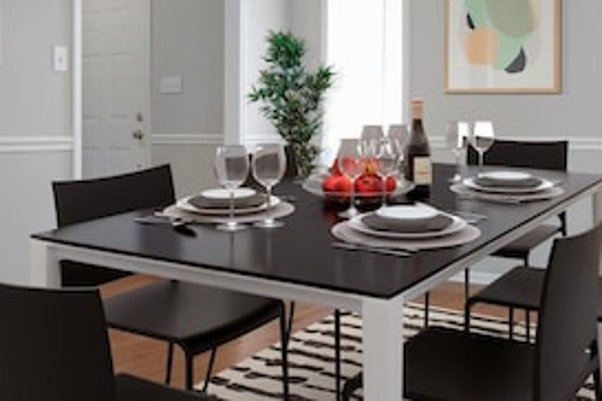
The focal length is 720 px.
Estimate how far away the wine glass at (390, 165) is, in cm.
196.1
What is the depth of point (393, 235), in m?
1.504
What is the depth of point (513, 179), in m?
2.104
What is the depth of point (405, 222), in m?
1.504
